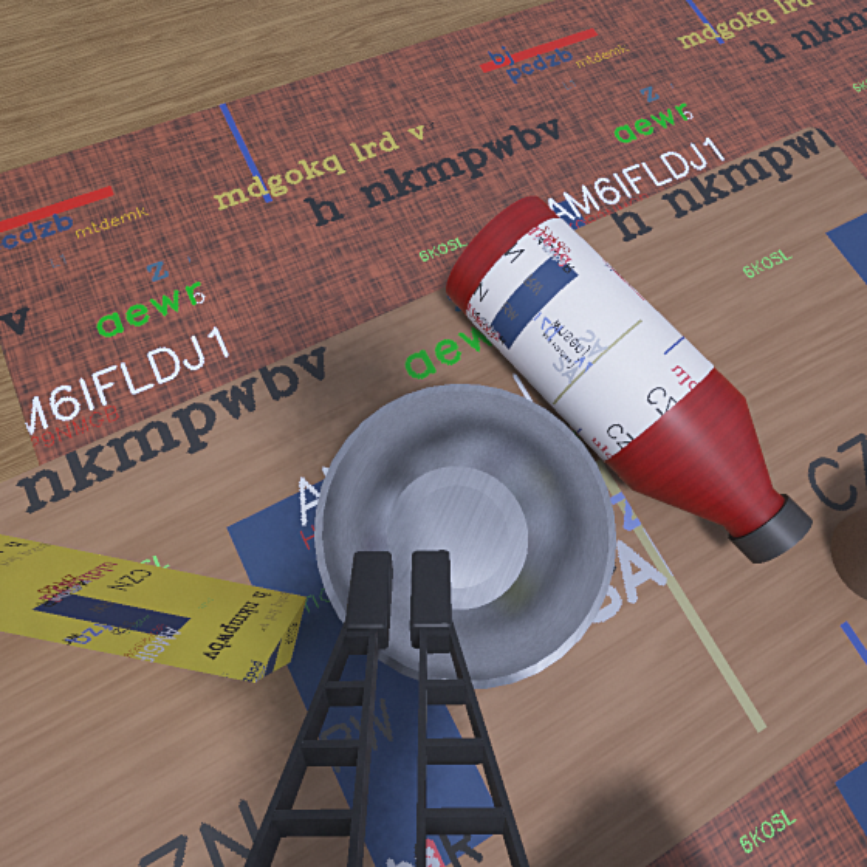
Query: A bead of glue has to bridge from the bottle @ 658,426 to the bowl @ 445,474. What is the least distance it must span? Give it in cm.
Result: 1
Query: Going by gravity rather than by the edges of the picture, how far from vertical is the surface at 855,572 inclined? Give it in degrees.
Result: 9
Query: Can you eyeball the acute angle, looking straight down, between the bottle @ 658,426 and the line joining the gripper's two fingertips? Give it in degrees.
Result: 50
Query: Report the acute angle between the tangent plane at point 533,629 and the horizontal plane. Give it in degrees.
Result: 55
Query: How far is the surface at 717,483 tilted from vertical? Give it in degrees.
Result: 47
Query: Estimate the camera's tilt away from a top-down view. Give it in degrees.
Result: 17
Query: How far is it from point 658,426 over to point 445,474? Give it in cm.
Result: 10
